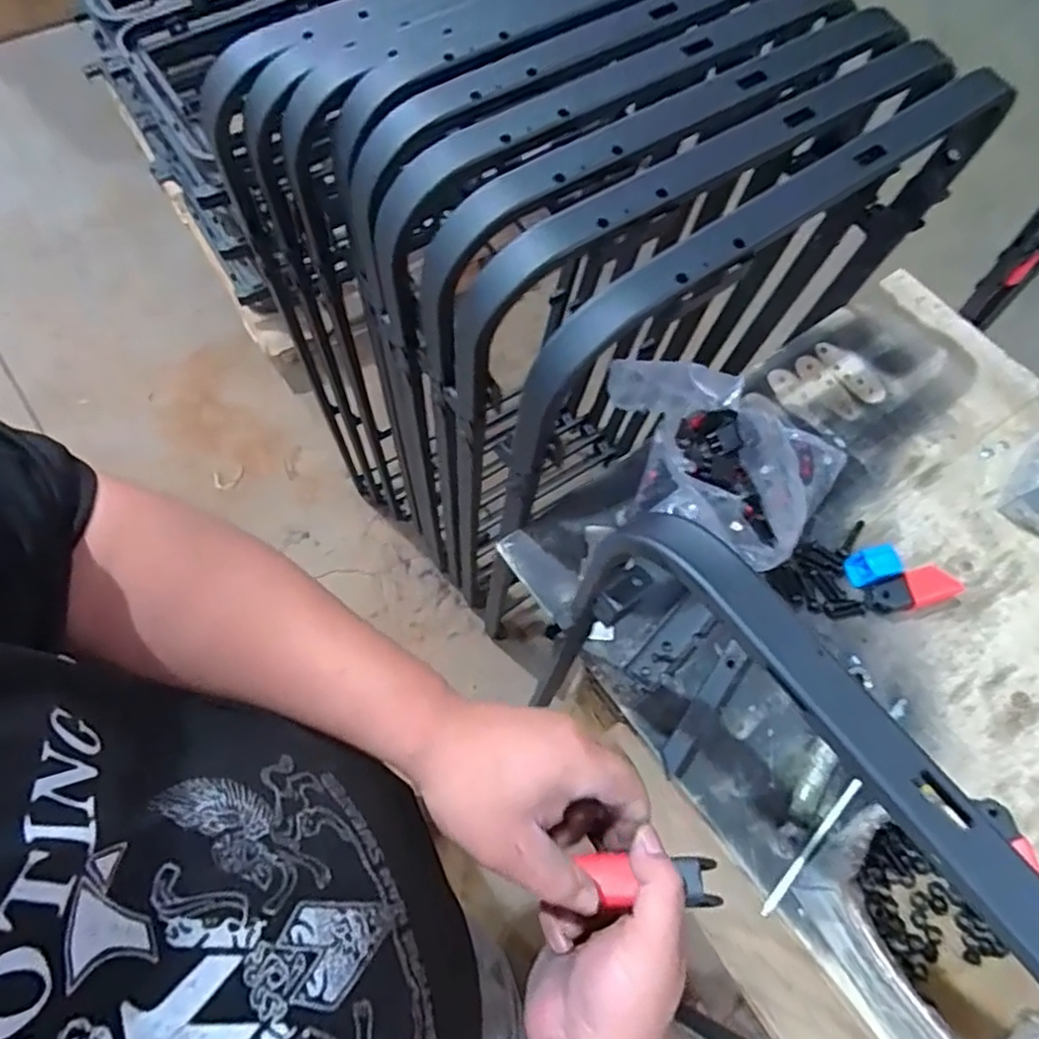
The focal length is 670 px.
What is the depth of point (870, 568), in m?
0.631
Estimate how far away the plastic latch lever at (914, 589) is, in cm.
63.6
